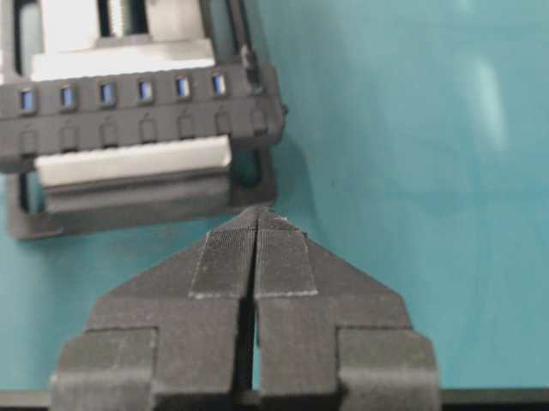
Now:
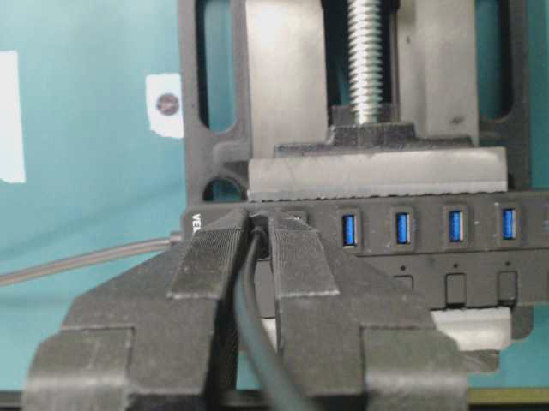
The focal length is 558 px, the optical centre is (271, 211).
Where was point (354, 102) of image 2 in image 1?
[113, 27]
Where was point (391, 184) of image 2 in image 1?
[135, 66]
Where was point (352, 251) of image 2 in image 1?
[108, 105]
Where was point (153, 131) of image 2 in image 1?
out of view
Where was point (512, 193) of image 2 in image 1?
[218, 67]
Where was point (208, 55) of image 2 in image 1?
[26, 37]
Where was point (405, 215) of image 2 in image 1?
[145, 83]
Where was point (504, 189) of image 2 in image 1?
[213, 64]
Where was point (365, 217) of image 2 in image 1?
[117, 85]
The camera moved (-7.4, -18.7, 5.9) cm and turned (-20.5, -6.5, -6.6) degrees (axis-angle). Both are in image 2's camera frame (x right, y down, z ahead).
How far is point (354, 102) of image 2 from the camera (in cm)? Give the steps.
In image 1: (113, 27)
Lens distortion: small
With the camera's turn undone = (113, 27) rotated by (20.5, 6.5, 6.6) degrees = (192, -246)
Shift in y = -246 - 102 = -348 px
Pixels from centre = -246 - 211 = -457 px
Depth = (focal length * move down - pixels from centre * move ahead) / shift = (558 * (-18.7) - (-457) * 5.9) / (-348) = (-10434.6 - (-2696.3)) / (-348) = -7738.3 / (-348) = 22.2 cm
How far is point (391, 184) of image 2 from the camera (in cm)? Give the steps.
In image 1: (135, 66)
Lens distortion: small
With the camera's turn undone = (135, 66) rotated by (20.5, 6.5, 6.6) degrees = (215, -189)
Shift in y = -189 - 184 = -373 px
Pixels from centre = -189 - 211 = -400 px
Depth = (focal length * move down - pixels from centre * move ahead) / shift = (558 * (-18.7) - (-400) * 5.9) / (-373) = (-10434.6 - (-2360)) / (-373) = -8074.6 / (-373) = 21.6 cm
